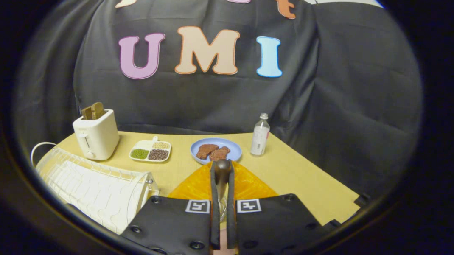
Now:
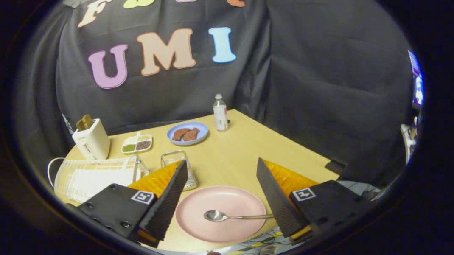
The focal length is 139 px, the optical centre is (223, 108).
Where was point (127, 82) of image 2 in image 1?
[155, 77]
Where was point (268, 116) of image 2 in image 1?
[299, 143]
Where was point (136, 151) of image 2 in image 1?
[148, 161]
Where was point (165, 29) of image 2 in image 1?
[211, 26]
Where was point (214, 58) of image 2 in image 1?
[258, 70]
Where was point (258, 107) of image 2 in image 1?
[293, 133]
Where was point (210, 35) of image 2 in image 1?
[257, 43]
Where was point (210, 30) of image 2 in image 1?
[258, 38]
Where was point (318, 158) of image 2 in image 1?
[351, 198]
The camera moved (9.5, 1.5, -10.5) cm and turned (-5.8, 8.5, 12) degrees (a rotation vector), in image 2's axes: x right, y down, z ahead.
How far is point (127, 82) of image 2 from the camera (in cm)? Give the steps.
In image 1: (155, 77)
Lens distortion: too large to triangulate
Estimated depth ≈ 73.5 cm
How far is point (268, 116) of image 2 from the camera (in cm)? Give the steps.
In image 1: (299, 143)
Lens distortion: too large to triangulate
Estimated depth ≈ 112.7 cm
